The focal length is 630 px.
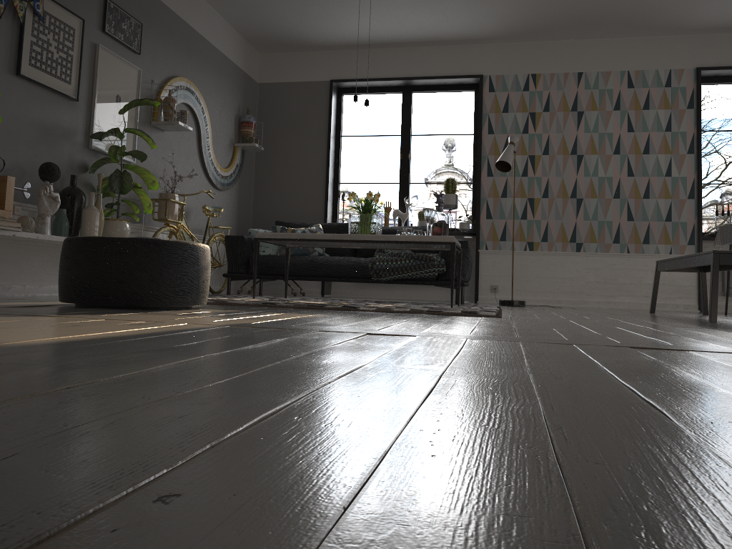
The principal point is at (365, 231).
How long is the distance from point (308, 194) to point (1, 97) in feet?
13.4

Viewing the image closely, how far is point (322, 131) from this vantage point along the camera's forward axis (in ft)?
25.2

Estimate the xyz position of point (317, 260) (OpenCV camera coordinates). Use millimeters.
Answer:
(-451, 270, 5831)

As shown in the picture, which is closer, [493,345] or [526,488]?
[526,488]

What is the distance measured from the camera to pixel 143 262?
9.68 ft

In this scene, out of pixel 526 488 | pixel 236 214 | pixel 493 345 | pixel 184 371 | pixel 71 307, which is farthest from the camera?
pixel 236 214

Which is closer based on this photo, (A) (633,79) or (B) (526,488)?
(B) (526,488)

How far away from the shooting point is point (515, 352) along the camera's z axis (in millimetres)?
1593

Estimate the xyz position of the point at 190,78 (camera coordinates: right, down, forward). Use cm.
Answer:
(-172, -150, 621)

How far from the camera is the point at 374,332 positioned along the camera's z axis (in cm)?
209

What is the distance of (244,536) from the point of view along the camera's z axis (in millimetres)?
386

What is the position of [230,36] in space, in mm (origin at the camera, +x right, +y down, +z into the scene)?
(-1521, -2184, 7104)

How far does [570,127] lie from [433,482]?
23.2 ft

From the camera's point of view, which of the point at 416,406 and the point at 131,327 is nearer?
the point at 416,406

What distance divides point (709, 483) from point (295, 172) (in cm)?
732

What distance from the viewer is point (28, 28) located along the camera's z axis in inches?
160

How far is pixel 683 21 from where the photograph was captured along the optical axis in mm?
6555

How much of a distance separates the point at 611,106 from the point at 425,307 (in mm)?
4085

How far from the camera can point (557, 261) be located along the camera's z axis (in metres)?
6.97

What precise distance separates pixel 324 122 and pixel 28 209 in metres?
4.13

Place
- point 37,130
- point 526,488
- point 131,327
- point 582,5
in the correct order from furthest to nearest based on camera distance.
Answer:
point 582,5 → point 37,130 → point 131,327 → point 526,488

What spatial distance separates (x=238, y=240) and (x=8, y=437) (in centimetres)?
549

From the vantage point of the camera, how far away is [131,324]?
2057 millimetres
